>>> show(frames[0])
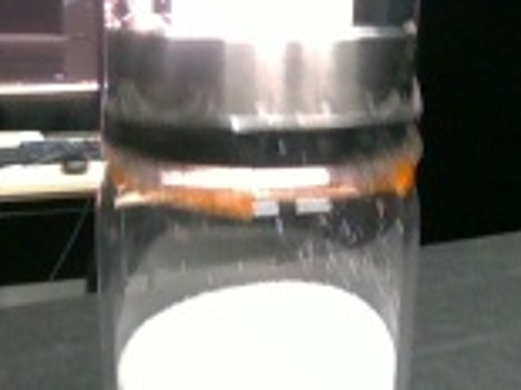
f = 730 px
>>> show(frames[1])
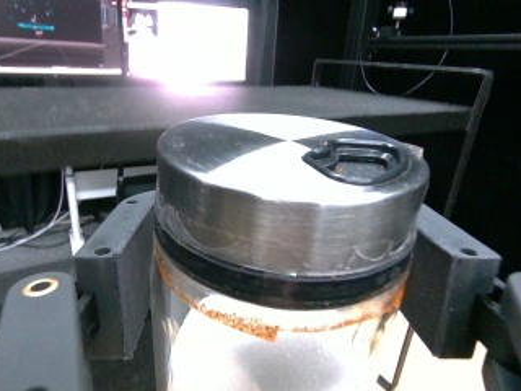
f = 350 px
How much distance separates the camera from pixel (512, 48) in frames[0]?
Maybe 1.36 meters.
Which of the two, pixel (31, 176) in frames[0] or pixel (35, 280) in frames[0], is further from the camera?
Pixel (35, 280) in frames[0] is further.
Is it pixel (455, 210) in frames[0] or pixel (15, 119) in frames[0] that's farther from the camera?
I think pixel (15, 119) in frames[0].
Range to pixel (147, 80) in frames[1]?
1.88 meters.
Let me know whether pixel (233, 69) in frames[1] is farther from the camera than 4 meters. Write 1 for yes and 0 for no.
0
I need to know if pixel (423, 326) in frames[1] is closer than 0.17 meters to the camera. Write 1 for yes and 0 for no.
1
